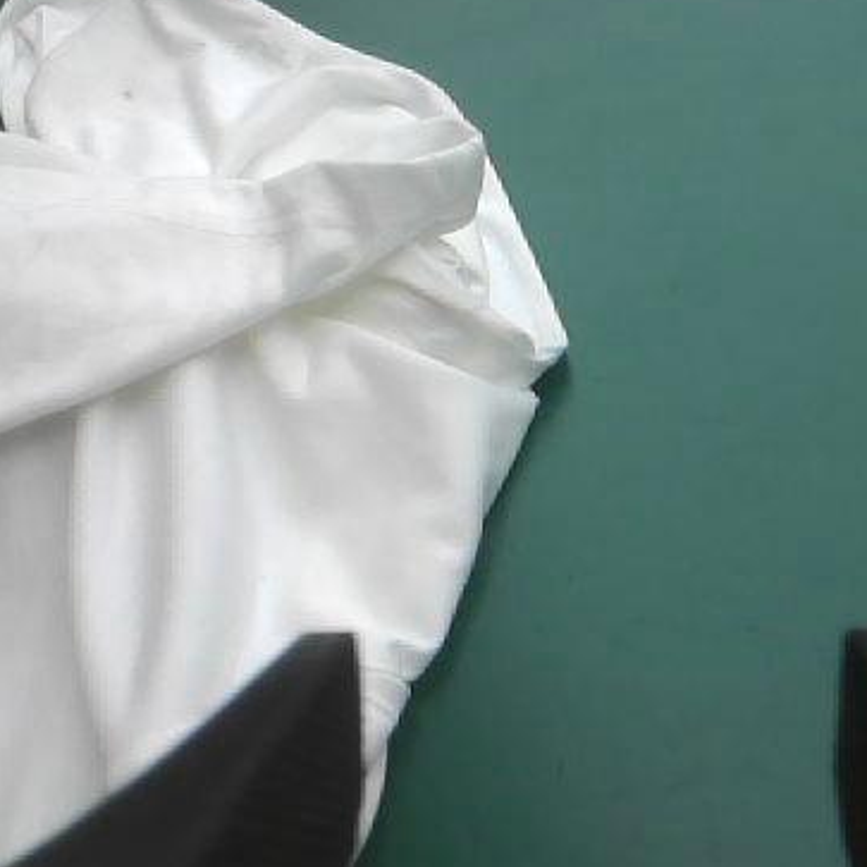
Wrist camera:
How far must the jaws travel forward to reach the level of the T-shirt @ (204, 390)?
a: 283 mm
b: 184 mm
=> a: 283 mm
how far left-right is the T-shirt @ (204, 390) relative to the hand
a: left by 134 mm
b: right by 134 mm
=> a: left by 134 mm
